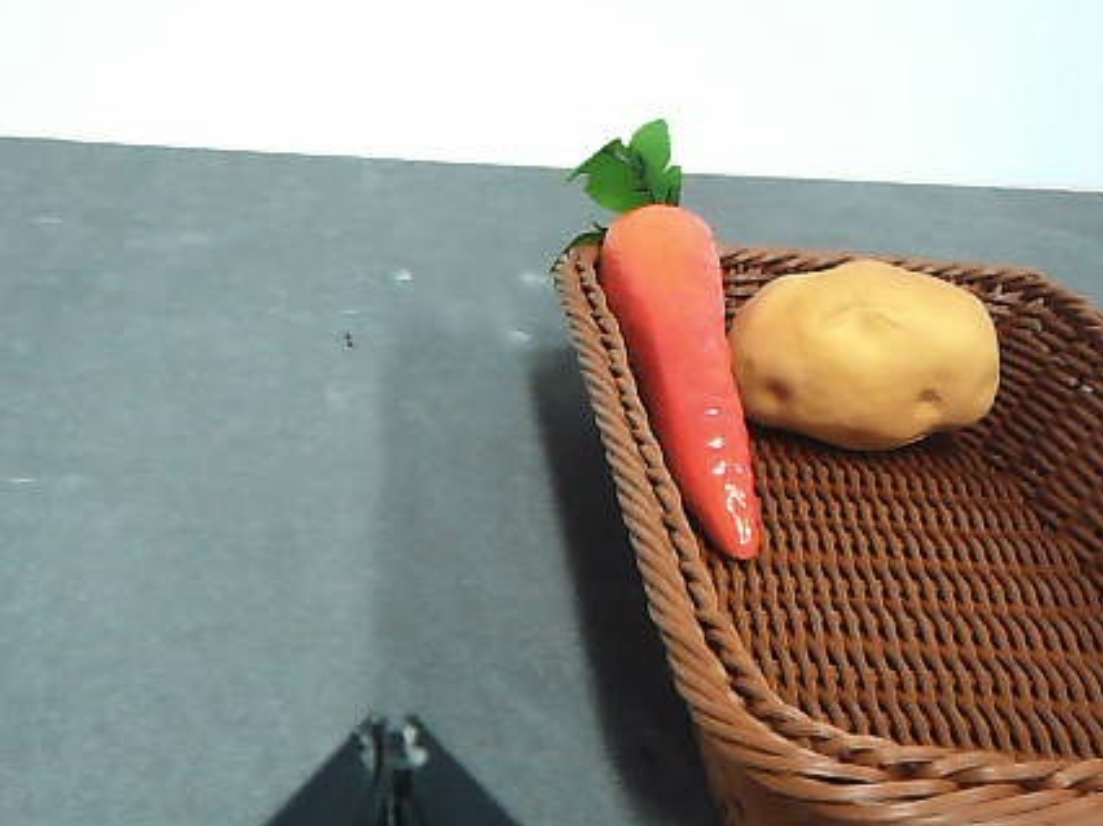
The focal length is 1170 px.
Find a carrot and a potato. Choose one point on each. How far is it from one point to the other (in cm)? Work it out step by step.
Carrot: pixel (664, 278), depth ≈ 39.5 cm
Potato: pixel (866, 350), depth ≈ 38.3 cm
Difference in the image plane ≈ 6.8 cm
Depth difference = 39.5 − 38.3 = 1.2 cm
Straight-line distance = √(difference in the image plane² + depth difference²) = √(6.8² + 1.2²) = 6.9 cm
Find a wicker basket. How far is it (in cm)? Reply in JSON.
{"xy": [938, 687], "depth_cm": 31.5}
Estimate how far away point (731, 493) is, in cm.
35.7
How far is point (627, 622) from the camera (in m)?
0.344
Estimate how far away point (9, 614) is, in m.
0.327
